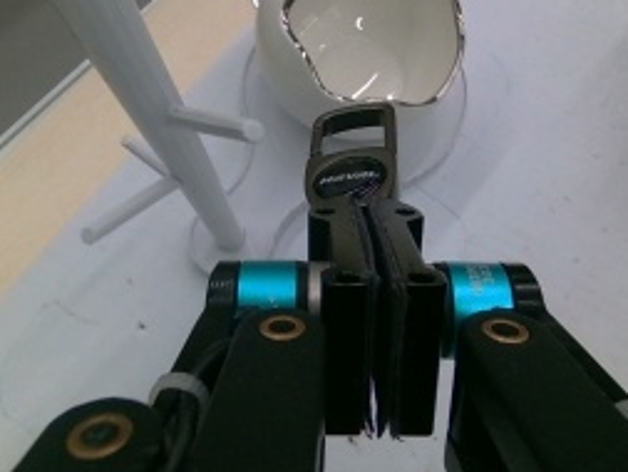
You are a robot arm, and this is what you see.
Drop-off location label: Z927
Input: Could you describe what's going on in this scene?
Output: A black gripper with bright blue parts is holding a small black object with a loop at its end. Beyond it, a shiny white bowl with a wavy rim sits on a pale surface. A white stand with several pegs is off to the left.
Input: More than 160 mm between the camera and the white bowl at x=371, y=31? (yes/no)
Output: Yes.
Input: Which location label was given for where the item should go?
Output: The item should go to the location labelled Z927.
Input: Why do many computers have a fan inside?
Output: The fan moves air through the computer to carry heat away from parts such as the processor.
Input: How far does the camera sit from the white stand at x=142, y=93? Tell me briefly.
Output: The white stand at x=142, y=93 sits about 189 mm away.
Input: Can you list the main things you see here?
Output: Robot gripper, black tag-like object, white bowl, white stand
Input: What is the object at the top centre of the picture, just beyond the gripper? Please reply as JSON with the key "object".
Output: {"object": "white bowl with a wavy silvery rim"}
